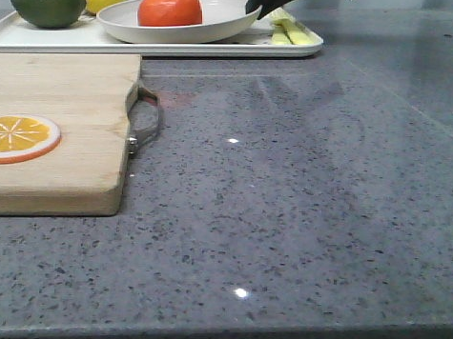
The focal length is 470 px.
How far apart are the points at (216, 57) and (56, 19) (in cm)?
22.0
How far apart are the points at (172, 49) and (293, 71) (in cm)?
12.7
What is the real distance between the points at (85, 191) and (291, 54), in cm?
32.3
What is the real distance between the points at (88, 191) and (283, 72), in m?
0.317
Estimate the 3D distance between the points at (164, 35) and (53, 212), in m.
0.290
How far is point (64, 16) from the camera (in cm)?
58.3
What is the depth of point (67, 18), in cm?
58.5
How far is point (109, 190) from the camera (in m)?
0.228
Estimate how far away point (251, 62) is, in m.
0.483
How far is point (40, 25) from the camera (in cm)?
58.6
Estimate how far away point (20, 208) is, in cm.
22.9
